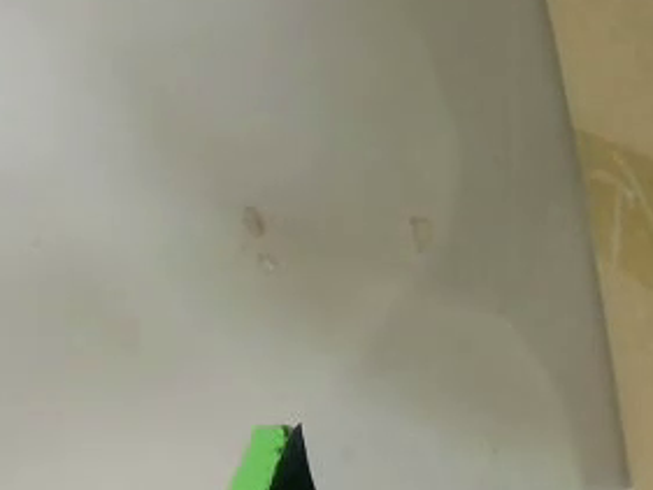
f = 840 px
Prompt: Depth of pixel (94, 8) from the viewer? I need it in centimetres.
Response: about 25.6 cm

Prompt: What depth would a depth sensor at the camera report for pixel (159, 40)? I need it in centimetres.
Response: about 26.2 cm

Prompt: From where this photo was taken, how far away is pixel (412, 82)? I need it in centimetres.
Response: about 27.7 cm

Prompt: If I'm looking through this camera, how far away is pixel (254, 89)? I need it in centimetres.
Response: about 27.0 cm

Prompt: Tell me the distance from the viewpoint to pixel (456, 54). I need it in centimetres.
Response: about 27.7 cm

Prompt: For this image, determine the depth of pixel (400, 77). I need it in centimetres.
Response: about 27.6 cm

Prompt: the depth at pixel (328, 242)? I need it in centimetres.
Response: about 28.5 cm

